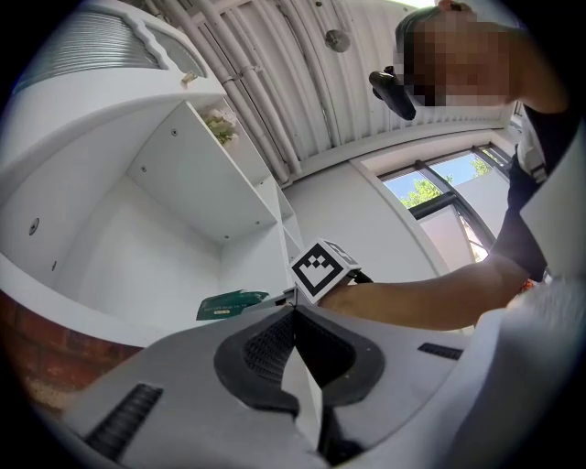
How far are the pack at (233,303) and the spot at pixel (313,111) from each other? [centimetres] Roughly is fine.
~187cm
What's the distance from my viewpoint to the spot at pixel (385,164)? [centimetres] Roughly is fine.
~156cm
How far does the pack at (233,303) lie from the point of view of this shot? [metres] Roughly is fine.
~0.23m
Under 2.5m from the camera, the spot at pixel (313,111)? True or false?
true
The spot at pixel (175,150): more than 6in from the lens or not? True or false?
true
